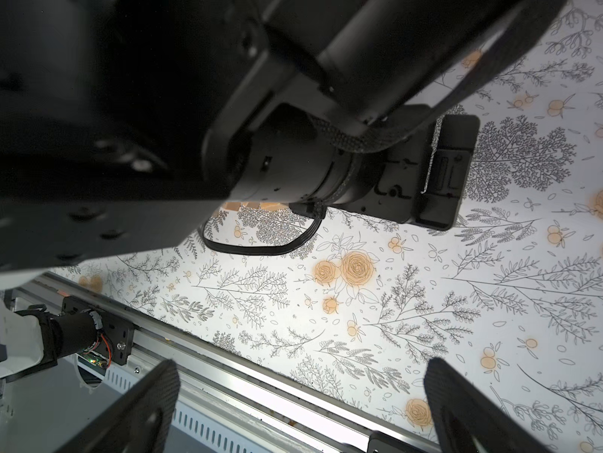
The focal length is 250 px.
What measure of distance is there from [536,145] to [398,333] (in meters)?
0.228

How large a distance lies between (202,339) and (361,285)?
254 millimetres

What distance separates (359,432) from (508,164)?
1.054 feet

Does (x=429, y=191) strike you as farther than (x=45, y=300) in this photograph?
No

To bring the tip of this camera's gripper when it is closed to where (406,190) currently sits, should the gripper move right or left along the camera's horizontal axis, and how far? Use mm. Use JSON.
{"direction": "right", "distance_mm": 64}

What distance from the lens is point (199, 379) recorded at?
1.249 ft

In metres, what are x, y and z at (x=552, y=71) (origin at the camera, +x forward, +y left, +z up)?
(0.253, -0.248, 0.142)

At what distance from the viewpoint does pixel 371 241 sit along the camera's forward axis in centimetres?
30.5

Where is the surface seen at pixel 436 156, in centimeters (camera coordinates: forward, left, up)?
(16.2, -8.6, 4.1)

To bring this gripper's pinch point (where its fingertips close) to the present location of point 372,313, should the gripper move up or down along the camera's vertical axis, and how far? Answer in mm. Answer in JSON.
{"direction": "down", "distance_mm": 44}

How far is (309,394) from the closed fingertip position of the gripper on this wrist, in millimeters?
272

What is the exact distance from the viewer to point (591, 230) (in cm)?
23.7

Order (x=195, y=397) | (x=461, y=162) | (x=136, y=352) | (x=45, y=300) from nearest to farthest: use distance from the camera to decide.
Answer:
(x=461, y=162) → (x=195, y=397) → (x=136, y=352) → (x=45, y=300)

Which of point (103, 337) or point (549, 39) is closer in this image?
point (549, 39)

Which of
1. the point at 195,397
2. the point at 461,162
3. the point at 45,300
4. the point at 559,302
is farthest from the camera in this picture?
the point at 45,300

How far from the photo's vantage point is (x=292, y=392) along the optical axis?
12.97 inches

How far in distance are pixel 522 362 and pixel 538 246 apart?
10.7 centimetres

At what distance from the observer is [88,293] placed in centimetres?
47.8

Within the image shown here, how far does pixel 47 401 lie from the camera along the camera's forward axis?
0.500 m

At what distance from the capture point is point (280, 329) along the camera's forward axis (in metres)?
0.339

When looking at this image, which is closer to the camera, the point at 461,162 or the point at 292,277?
the point at 461,162

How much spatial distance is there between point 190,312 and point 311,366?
0.204 meters

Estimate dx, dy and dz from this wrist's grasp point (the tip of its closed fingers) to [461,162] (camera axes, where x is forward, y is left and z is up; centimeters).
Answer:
(6.0, -9.7, 8.7)

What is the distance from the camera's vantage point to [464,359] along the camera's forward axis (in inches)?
10.45

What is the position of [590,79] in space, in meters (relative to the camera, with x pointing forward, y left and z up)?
(0.243, -0.273, 0.130)

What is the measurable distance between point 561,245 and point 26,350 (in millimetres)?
651

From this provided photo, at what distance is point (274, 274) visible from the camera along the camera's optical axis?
0.347 metres
